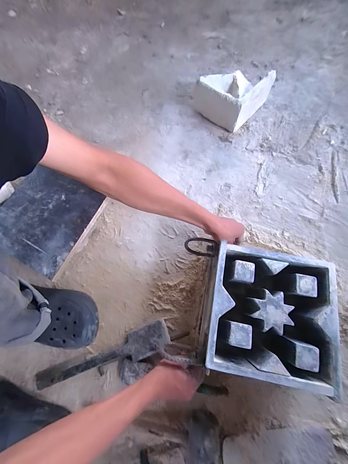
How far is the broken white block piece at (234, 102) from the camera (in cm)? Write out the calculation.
Opposite edges: (192, 94), (268, 94)
Real size ≈ 25.4 cm
Size in the image = 268 − 192 = 76 px
Focal length ≈ 190 px
Distance = focal length × real size / size in the image = 190 × 25.4 / 76 = 63.5 cm
